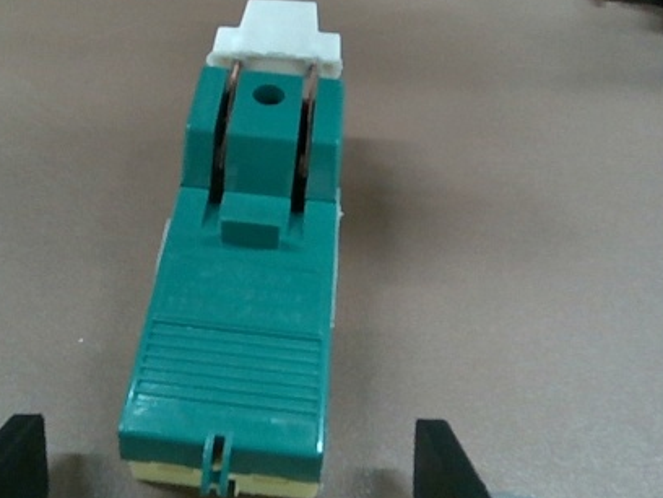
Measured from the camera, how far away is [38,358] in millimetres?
164

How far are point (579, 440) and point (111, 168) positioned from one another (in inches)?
6.43

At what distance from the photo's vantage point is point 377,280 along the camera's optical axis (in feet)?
0.64

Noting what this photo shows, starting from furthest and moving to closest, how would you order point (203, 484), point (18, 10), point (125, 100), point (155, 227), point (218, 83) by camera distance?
point (18, 10) > point (125, 100) > point (155, 227) > point (218, 83) > point (203, 484)

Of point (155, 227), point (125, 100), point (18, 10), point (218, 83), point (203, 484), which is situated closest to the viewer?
point (203, 484)

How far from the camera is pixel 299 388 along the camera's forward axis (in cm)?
14.0

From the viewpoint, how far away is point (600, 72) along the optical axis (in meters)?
0.28

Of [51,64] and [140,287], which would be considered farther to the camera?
[51,64]

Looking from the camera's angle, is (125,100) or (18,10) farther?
(18,10)

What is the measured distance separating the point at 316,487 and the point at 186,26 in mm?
202

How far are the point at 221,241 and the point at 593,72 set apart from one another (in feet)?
0.65

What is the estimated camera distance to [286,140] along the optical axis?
0.16 metres

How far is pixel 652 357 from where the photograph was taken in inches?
7.49

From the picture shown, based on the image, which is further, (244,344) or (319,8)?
(319,8)

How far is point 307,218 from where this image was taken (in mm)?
166

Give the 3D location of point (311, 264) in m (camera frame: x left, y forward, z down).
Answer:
(0.005, 0.158, 0.004)

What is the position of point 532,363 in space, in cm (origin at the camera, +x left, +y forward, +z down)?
(-5.6, 18.4, 3.2)

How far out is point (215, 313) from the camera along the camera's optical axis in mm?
146

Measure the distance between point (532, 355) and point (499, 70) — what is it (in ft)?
0.44

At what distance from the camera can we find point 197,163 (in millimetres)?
164

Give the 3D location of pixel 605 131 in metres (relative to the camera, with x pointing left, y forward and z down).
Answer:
(-0.105, 0.252, -0.046)

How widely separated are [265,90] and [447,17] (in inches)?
5.97

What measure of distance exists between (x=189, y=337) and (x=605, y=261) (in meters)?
0.14
